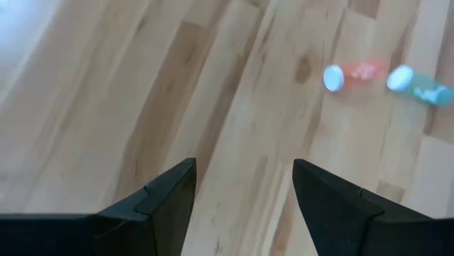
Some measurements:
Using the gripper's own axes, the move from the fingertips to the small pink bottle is 113 millimetres right, 26 millimetres up and 156 millimetres forward.
